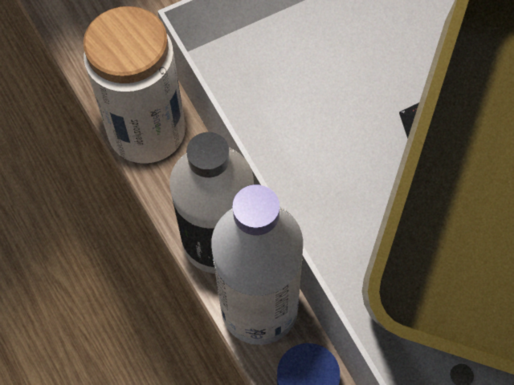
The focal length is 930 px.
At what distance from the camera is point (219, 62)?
2.876 feet

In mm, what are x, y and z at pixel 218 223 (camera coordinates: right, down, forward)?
(-27, 22, 650)

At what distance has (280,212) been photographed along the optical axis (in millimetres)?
629

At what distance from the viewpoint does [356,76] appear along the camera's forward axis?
34.17 inches

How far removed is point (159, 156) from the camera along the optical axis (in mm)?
821

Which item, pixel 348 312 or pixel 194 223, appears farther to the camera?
pixel 348 312

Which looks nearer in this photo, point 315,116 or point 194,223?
point 194,223

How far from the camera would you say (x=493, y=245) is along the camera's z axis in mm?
727

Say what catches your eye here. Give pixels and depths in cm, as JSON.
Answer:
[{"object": "bottle", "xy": [206, 192], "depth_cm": 67.4}]

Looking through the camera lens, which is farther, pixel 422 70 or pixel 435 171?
pixel 422 70

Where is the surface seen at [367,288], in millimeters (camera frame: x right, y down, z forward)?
(78, 68, 657)

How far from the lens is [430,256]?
729mm

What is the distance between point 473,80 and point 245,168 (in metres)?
0.20

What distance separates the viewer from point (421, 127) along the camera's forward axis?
2.158 feet

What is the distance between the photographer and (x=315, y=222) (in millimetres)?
804

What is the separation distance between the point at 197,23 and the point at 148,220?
185mm

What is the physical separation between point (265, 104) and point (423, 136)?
0.23 meters

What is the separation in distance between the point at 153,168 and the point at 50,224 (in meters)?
0.72
